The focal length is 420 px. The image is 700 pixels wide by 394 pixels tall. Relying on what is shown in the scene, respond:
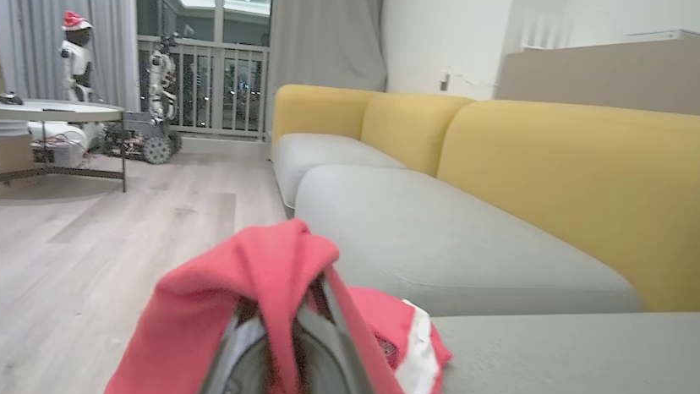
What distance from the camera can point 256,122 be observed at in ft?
13.203

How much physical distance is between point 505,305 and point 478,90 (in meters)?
1.701

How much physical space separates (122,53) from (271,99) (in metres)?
1.351

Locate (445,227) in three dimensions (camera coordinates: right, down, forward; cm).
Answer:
(22.4, 7.5, 105.6)

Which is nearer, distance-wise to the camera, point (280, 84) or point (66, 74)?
point (66, 74)

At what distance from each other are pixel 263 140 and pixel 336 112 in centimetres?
123.0

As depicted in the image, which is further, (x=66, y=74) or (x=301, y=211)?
(x=66, y=74)

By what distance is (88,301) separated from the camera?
116.8 cm

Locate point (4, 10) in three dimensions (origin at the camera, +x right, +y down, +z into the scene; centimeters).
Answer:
(-250.8, -137.1, 270.4)

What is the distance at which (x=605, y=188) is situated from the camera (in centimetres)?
108.6

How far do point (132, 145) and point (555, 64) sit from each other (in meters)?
2.853

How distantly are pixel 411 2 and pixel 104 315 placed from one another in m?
3.013

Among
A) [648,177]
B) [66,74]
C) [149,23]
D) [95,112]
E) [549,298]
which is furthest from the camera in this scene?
[149,23]

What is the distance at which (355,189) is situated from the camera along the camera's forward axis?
1358 millimetres

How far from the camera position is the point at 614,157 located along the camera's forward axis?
1.076 meters

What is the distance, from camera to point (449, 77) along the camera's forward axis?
2623mm

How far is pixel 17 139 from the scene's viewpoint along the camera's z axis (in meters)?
2.007

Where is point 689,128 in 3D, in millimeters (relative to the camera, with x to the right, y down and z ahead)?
(692, -142, 968)

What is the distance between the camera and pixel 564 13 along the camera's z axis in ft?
7.188

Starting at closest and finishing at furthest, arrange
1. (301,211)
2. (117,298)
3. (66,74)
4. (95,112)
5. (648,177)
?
1. (648,177)
2. (117,298)
3. (301,211)
4. (95,112)
5. (66,74)

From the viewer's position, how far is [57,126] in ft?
8.919

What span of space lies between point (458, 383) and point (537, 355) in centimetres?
13.5
